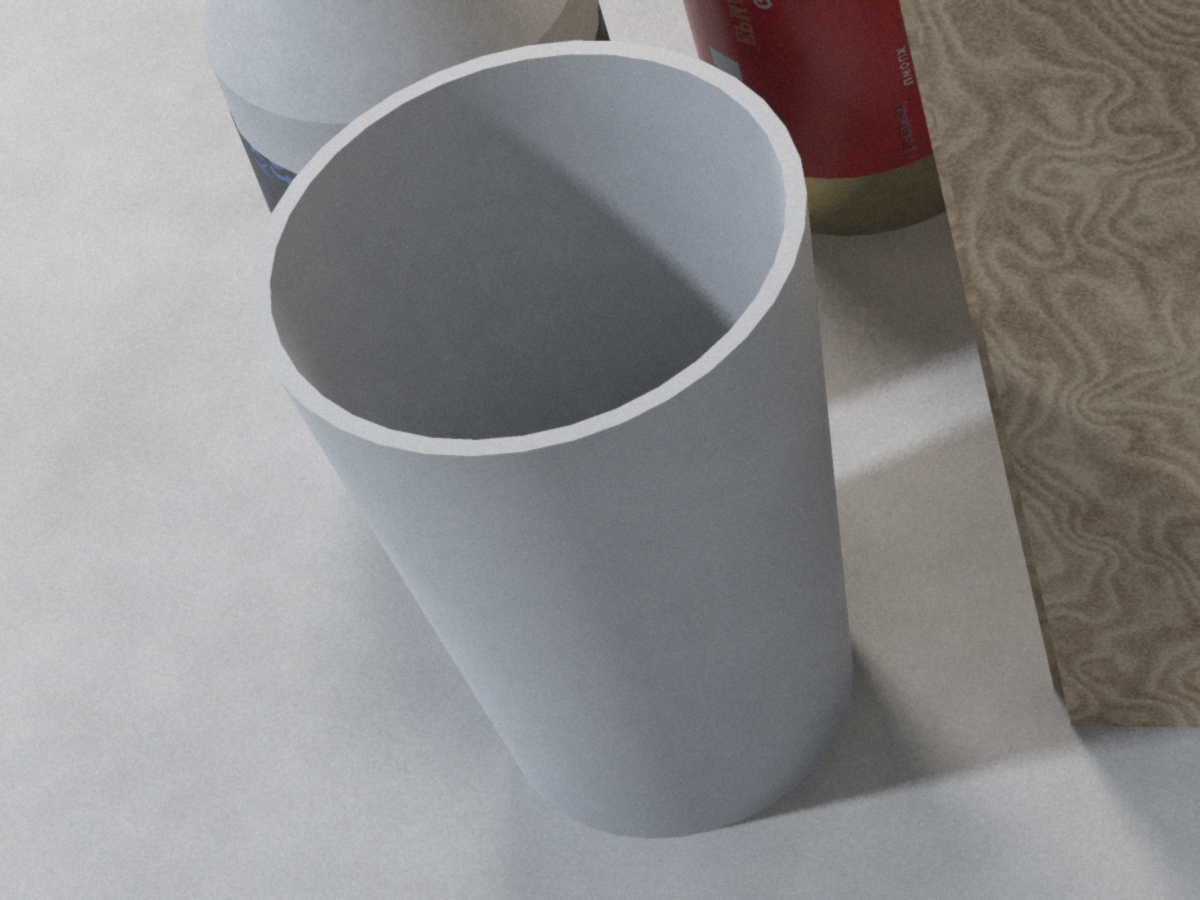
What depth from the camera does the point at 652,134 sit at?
609 millimetres

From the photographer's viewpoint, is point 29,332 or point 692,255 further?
point 29,332

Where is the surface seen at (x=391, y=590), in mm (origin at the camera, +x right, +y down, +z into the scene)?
(-36, 25, 689)

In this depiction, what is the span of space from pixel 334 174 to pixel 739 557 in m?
0.085

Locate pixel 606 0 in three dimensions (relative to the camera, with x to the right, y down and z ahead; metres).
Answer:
(0.001, -0.089, 0.779)

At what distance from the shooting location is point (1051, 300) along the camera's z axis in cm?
56.1

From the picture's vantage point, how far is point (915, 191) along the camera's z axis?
2.341ft

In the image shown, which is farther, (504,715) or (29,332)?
(29,332)

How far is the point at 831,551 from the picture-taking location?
0.618 meters

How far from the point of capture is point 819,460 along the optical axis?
0.600 m

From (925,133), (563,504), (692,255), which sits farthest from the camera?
(925,133)

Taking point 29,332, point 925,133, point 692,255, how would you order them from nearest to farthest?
1. point 692,255
2. point 925,133
3. point 29,332

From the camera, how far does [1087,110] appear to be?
0.531 meters

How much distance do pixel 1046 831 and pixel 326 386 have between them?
5.30 inches

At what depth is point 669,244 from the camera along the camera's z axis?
2.049ft

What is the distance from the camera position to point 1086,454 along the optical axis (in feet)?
1.919

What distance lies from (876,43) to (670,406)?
15.3cm

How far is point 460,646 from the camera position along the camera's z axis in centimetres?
61.0

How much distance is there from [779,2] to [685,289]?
0.073m

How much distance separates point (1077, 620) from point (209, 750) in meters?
0.155

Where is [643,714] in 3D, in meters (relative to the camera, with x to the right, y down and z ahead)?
(0.007, 0.041, 0.609)

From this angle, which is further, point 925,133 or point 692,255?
point 925,133

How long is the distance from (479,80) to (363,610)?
11.9 centimetres
